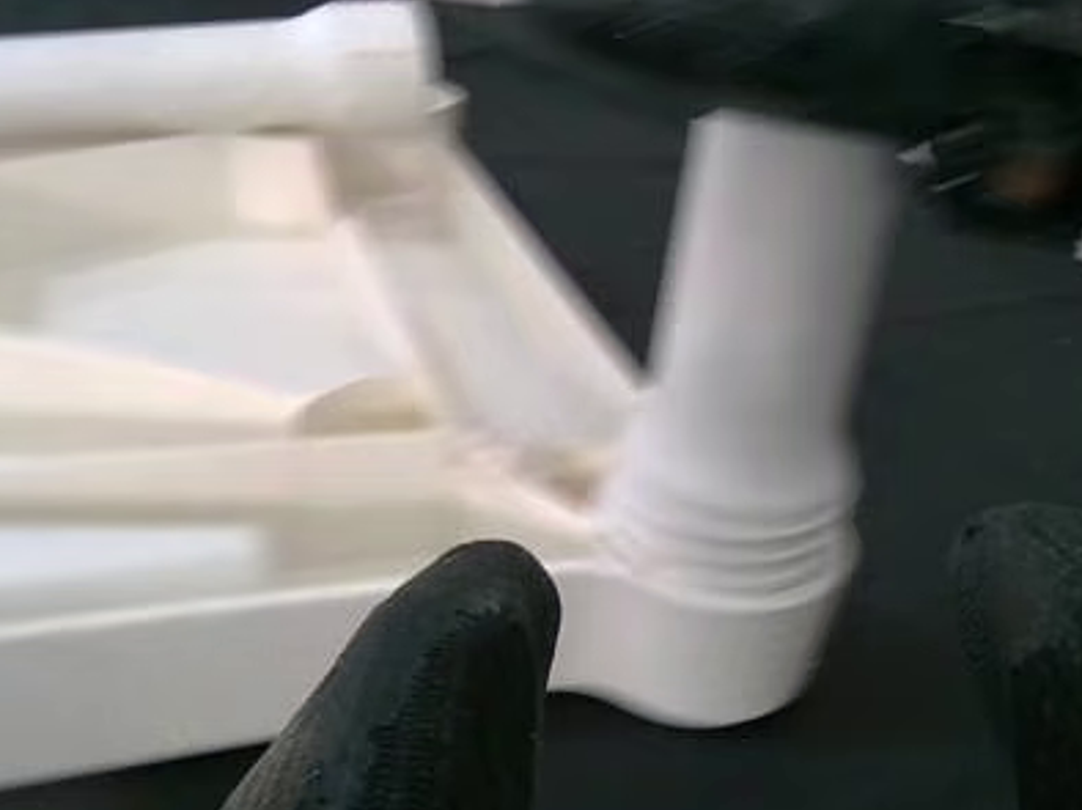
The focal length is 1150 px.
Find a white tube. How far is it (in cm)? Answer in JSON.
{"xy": [336, 70], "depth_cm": 38.6}
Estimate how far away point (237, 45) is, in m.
0.386
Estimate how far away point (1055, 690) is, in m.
0.077
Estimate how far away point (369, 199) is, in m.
0.417
